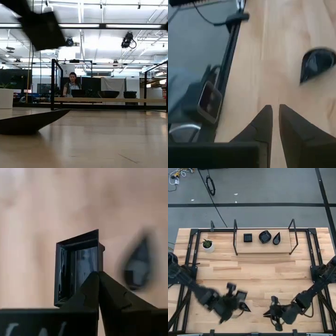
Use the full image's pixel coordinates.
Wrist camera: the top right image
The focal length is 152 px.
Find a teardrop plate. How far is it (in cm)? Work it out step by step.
Position in the image: (318, 63)
Edge pixels: (301, 69), (335, 52)
Size in the image = sqrt((335 - 301)^2 + (69 - 52)^2) = 38 px
True size ≈ 6.0 cm
Depth = focal length * true size / size in the image = 152 * 6.0 / 38 = 24.0 cm
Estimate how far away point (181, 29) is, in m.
2.05
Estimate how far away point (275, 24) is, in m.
0.33
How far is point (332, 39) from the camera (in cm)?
26.7
